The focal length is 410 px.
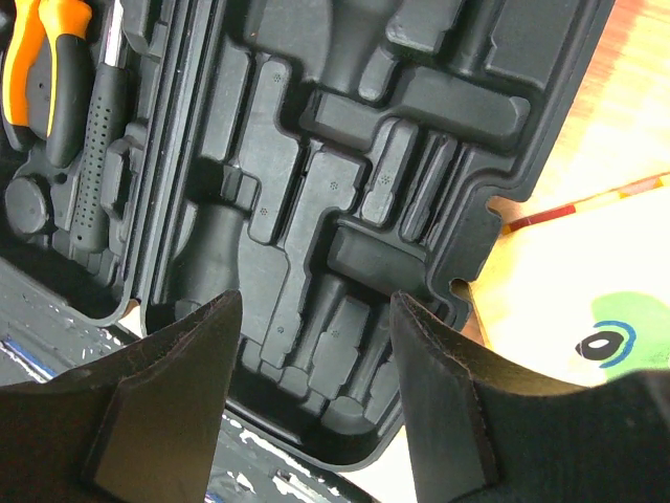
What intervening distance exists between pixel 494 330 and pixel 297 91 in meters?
0.132

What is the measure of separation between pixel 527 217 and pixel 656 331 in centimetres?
6.3

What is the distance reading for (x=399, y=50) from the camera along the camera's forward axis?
0.508 ft

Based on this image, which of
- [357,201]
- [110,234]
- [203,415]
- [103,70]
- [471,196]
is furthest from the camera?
[110,234]

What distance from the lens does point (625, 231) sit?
0.149 m

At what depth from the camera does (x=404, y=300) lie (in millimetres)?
133

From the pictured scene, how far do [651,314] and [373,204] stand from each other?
113mm

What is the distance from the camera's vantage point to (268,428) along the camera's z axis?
0.199m

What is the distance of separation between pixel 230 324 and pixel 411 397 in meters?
0.062

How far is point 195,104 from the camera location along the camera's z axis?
0.601 ft

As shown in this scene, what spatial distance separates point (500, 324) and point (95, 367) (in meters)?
0.146

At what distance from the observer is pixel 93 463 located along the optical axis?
0.202 feet

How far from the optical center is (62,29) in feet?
0.681

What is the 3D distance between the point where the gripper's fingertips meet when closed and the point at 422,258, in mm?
51

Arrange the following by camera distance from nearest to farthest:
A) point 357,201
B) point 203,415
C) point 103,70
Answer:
1. point 203,415
2. point 357,201
3. point 103,70

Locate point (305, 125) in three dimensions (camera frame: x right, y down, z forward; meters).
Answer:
(-0.012, -0.056, 0.186)

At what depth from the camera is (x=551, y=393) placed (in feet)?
0.206

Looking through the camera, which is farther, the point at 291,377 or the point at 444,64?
the point at 291,377

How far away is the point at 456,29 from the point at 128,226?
188mm

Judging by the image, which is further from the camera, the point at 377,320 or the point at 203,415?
the point at 377,320

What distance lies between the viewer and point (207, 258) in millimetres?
213

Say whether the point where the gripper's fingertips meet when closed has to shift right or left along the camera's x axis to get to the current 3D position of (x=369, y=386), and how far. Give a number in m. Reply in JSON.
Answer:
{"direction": "right", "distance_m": 0.023}

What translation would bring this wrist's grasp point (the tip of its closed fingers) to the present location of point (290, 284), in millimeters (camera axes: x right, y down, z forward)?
(-13, -3, 38)

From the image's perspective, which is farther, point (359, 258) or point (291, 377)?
point (291, 377)

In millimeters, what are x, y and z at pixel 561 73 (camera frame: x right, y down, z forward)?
(74, -57, 131)

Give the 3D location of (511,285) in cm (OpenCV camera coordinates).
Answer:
(7.3, 1.5, 16.4)

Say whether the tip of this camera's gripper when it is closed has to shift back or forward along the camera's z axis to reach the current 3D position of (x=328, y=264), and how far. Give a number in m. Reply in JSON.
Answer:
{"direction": "forward", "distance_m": 0.044}
